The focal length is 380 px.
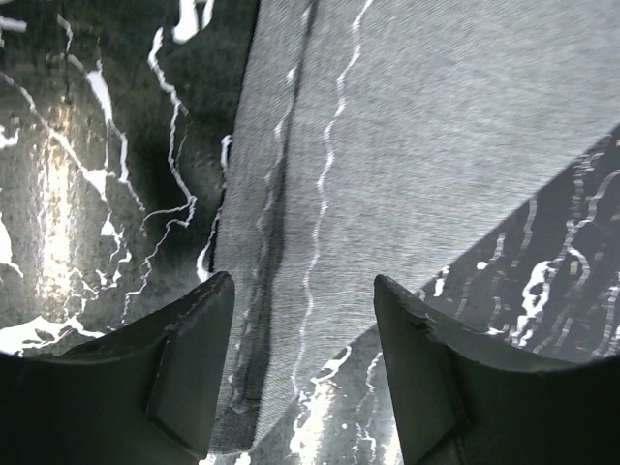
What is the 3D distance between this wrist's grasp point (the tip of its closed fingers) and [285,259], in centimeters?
3.7

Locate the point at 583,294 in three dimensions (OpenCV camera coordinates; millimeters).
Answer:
(209, 45, 287)

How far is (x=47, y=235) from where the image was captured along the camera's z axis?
14.4 cm

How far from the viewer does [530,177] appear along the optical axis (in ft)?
0.736

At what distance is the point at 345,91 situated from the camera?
0.167m

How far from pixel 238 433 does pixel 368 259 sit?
118 mm

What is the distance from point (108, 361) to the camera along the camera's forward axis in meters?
0.062

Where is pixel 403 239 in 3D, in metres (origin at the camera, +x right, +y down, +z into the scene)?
(0.050, 0.002, 0.206)

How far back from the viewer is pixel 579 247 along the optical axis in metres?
0.266

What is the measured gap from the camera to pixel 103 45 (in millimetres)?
131

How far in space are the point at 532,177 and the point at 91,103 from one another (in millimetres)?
231

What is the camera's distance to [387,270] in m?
0.209

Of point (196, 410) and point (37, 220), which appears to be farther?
point (37, 220)

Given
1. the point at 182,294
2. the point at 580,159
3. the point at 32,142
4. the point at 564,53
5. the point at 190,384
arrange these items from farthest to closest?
1. the point at 580,159
2. the point at 564,53
3. the point at 182,294
4. the point at 32,142
5. the point at 190,384

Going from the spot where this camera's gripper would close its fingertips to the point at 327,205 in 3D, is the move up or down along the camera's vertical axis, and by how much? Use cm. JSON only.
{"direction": "up", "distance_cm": 3.4}

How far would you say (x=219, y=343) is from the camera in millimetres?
118

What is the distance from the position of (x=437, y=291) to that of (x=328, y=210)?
0.093 metres

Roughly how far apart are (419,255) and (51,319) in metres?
0.180

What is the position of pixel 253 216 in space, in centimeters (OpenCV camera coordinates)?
(-2.6, -0.9, 17.1)

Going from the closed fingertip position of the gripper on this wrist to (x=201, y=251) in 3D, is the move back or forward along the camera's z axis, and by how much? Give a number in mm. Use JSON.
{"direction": "forward", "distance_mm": 19}

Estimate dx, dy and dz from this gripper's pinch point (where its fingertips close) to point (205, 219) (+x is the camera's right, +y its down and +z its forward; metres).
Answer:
(-0.044, -0.027, 0.015)

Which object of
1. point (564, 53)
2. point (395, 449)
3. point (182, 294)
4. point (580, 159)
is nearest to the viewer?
point (182, 294)

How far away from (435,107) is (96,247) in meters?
0.167

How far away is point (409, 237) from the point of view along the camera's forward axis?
20.7 cm

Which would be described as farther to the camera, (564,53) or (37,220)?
(564,53)

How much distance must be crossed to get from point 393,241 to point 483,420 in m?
0.147
